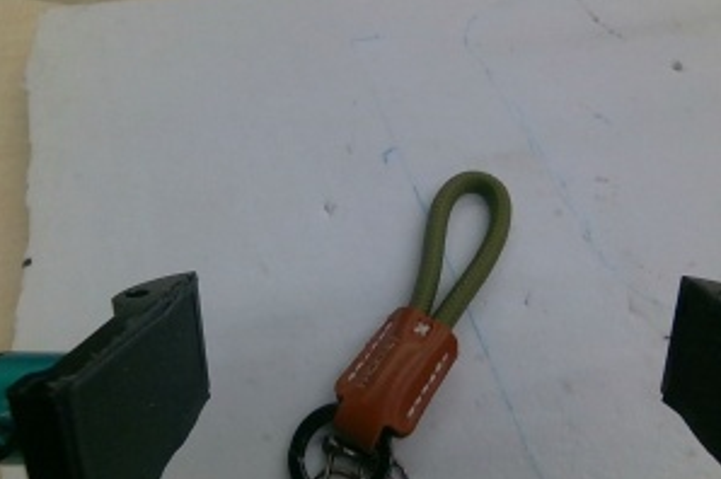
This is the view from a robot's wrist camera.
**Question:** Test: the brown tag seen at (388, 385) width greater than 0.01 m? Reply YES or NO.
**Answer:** YES.

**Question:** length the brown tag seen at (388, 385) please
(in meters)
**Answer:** 0.04

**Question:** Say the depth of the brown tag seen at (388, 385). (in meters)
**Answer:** 0.14

